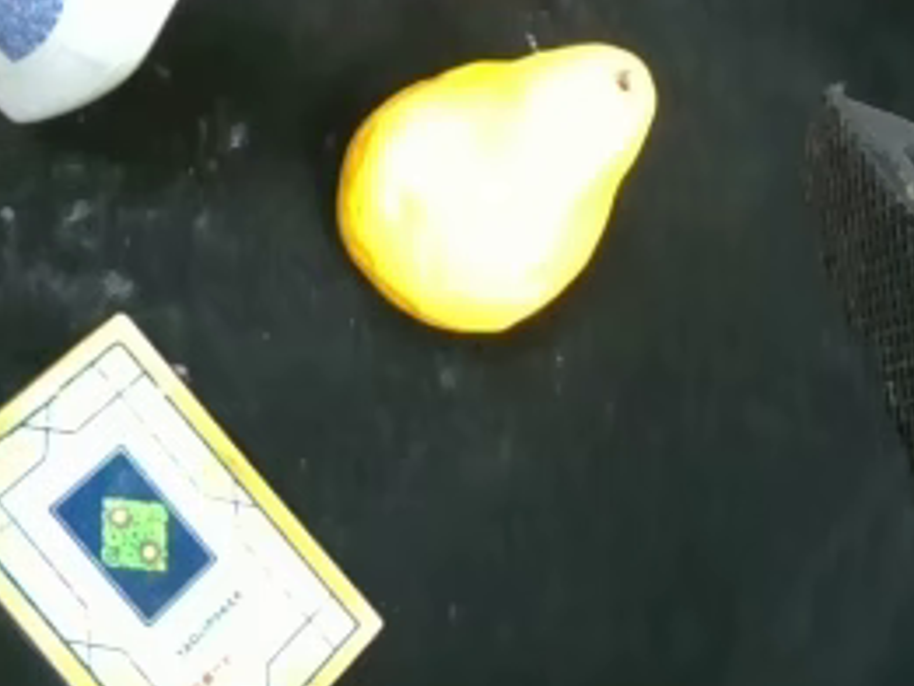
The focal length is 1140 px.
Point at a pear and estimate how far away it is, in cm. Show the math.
Location: (492, 159)
Endpoints: (418, 315), (537, 54)
Size in pixels = sqrt((537 - 418)^2 + (315 - 54)^2) = 287 px
Physical size: about 7.3 cm
Depth = focal length * physical size / size in pixels = 1140 * 7.3 / 287 = 29.0 cm
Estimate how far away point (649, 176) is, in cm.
35.4
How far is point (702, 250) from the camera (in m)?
0.35
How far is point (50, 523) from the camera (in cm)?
24.9
